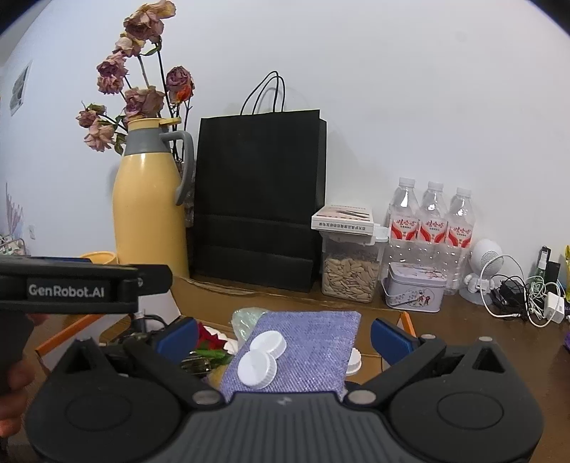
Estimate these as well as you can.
[request] Roughly how much farther back than the surface at (92,431) is the surface at (173,144)? Reply in plain English.
[reply] Around 0.397 metres, I think.
[request] Roughly how much farther back than the purple woven pouch at (306,349) is the surface at (342,237)? Reply in plain English.
[reply] Around 0.226 metres, I think.
[request] Roughly how much farther back than the surface at (152,95) is the surface at (240,91)? Reply in plain English.
[reply] Around 0.141 metres, I think.
